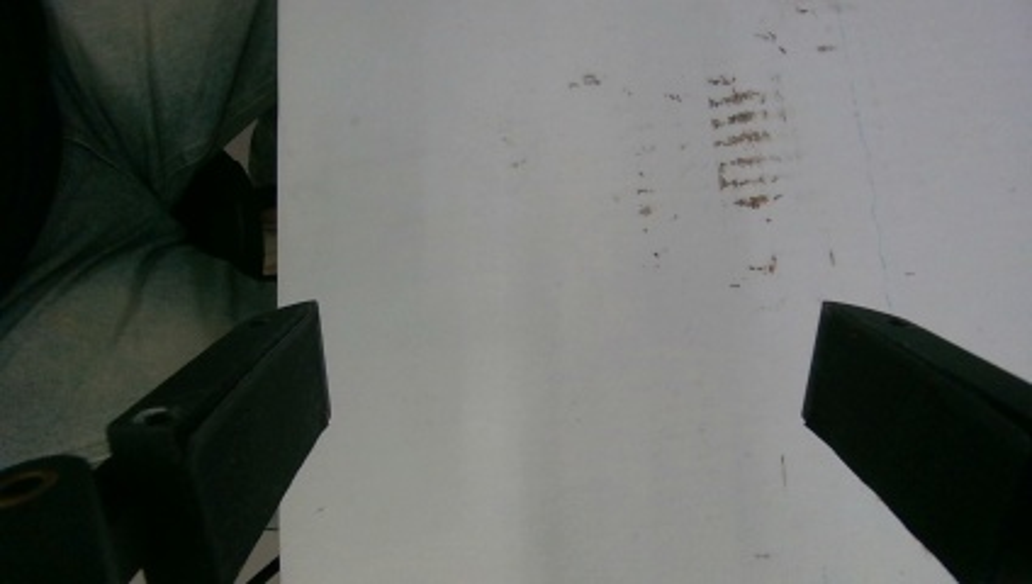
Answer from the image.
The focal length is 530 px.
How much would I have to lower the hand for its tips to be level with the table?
The fingertips are 14.7 cm off the table.
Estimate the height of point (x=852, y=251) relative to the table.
Relative to the table, the height of point (x=852, y=251) is 0.0 cm.
